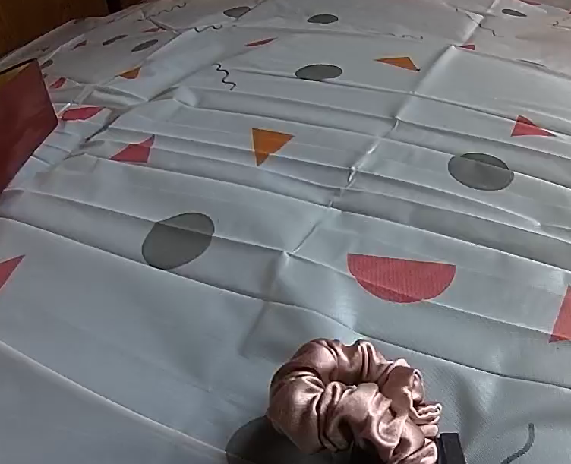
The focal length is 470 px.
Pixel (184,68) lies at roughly 14.1 in from the camera.
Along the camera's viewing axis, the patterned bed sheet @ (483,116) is 9.6 in out.
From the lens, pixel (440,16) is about 17.3 in away.
